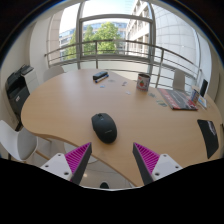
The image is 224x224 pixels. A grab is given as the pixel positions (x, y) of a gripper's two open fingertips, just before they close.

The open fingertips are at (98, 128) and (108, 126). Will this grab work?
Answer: No

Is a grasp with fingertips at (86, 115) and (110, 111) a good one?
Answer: No

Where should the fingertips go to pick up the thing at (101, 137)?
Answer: [[90, 131], [117, 124]]

